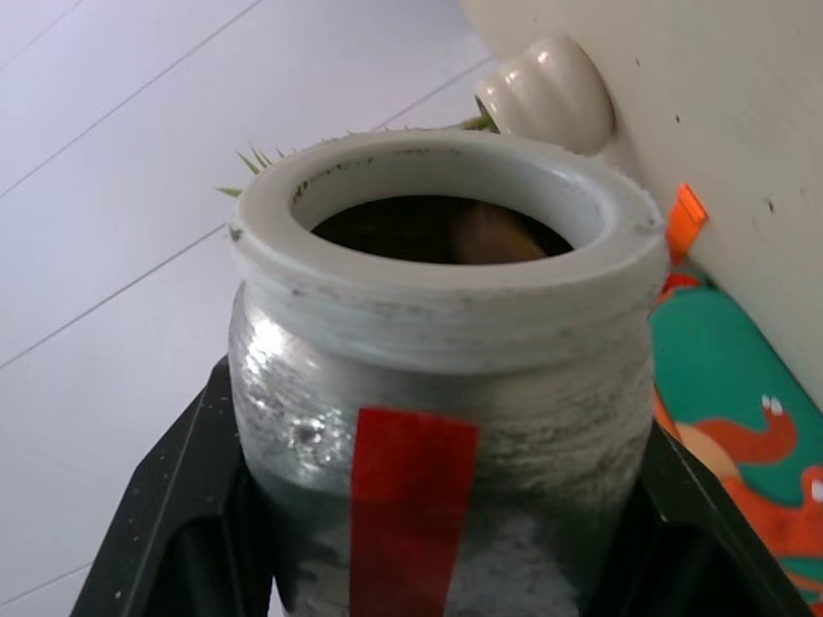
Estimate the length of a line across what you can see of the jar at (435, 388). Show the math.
Real size ≈ 4.5 cm
Edges: (233, 388), (650, 388)
Size in pixels = 650 − 233 = 417 px
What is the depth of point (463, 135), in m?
0.069
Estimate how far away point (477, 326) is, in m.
0.050
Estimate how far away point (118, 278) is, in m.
0.770
